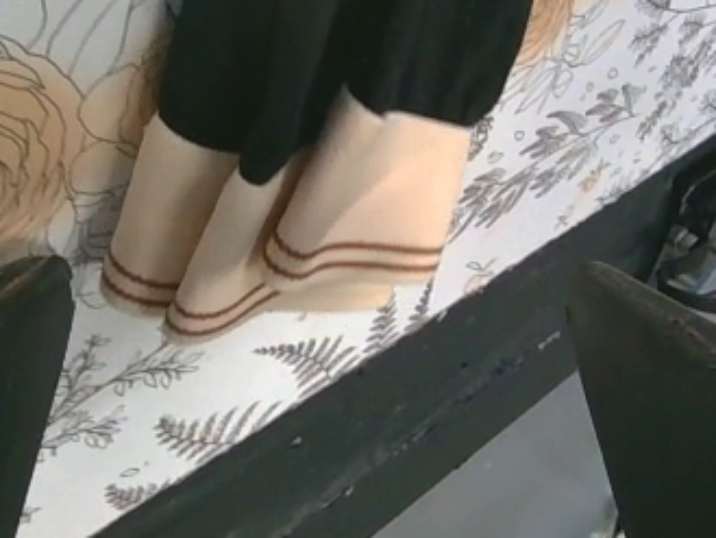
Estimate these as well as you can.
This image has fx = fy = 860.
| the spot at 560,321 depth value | 376 mm. |
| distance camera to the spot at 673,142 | 352 mm. |
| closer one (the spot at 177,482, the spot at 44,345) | The spot at 44,345. |
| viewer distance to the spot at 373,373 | 270 mm. |
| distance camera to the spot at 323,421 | 265 mm. |
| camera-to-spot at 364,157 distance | 154 mm. |
